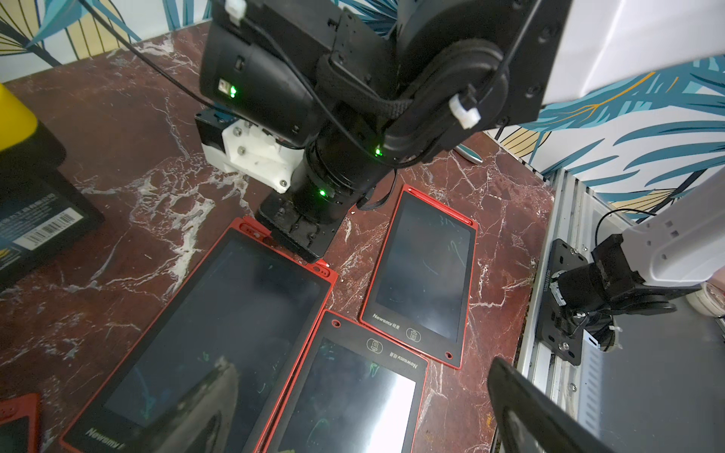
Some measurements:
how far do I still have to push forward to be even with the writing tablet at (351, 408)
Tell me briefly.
9.5cm more.
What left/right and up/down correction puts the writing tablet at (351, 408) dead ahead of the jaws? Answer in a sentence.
You'd go 1.1cm to the left and 19.4cm down.
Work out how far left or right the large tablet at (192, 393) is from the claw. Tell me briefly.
Probably 5.0cm to the left.
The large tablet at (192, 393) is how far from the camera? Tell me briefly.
Close to 7.5cm.
